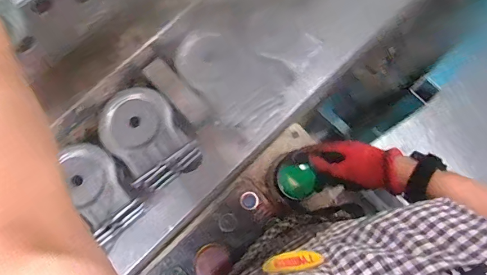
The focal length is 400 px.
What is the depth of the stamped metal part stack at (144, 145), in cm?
58.1
